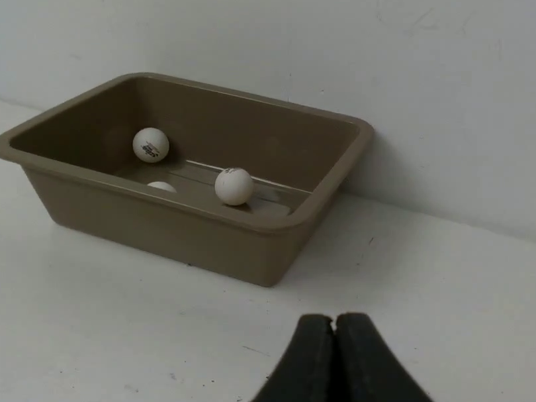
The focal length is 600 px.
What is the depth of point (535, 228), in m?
0.587
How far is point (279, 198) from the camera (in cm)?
62.2
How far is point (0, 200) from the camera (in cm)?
54.4
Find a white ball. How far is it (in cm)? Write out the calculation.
Location: (151, 145)
Endpoints: (132, 145), (169, 145)
Size in the image = 169 - 132 = 37 px
True size ≈ 3.8 cm
Depth = focal length · true size / size in the image = 600 · 3.8 / 37 = 61.6 cm
